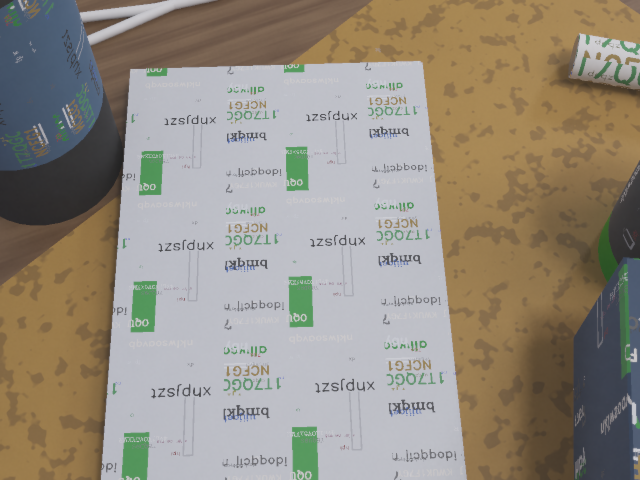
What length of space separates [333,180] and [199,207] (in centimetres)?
5.1

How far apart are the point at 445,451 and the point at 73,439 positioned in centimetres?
12.7

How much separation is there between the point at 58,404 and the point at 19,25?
132mm

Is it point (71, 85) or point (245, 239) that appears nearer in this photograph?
point (71, 85)

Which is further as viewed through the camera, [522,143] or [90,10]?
[90,10]

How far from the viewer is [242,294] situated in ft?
1.12

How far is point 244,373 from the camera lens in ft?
1.07

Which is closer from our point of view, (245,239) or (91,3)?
(245,239)

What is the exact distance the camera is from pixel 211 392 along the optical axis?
0.32 meters

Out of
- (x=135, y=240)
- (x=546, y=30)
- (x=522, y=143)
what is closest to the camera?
(x=135, y=240)

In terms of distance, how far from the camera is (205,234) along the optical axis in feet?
1.16

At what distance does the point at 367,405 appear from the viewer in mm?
322

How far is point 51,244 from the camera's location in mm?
364

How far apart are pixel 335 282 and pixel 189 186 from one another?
0.07 metres

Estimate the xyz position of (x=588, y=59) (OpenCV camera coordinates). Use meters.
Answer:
(0.108, -0.073, 0.385)

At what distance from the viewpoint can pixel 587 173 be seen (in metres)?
0.38

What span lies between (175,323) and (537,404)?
0.13 metres

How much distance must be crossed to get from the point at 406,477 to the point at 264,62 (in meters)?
0.19

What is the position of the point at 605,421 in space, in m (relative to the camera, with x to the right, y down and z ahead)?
(0.086, 0.055, 0.289)

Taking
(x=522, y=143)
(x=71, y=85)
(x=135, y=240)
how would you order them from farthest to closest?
(x=522, y=143), (x=135, y=240), (x=71, y=85)

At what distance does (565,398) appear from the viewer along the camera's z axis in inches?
13.21

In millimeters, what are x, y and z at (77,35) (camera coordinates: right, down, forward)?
(-79, -66, 311)

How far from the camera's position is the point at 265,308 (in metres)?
0.34
